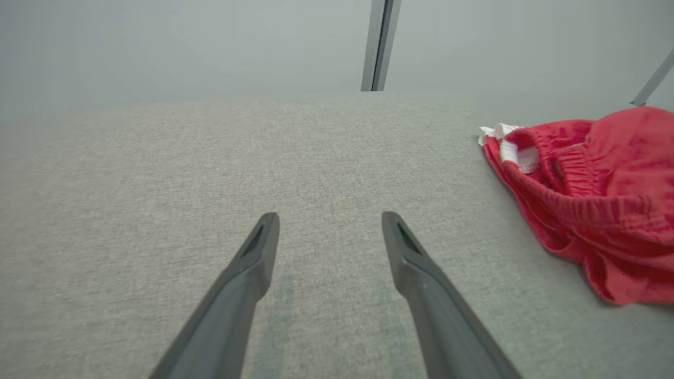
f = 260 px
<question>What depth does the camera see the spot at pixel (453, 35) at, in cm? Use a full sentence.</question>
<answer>The range from the camera to the spot at pixel (453, 35) is 59.7cm.</answer>
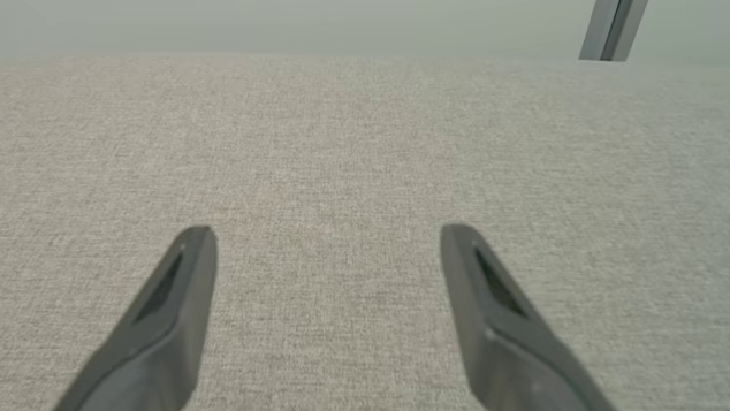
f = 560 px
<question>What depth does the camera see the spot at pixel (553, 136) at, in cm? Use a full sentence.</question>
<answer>The range from the camera to the spot at pixel (553, 136) is 30.5cm.</answer>
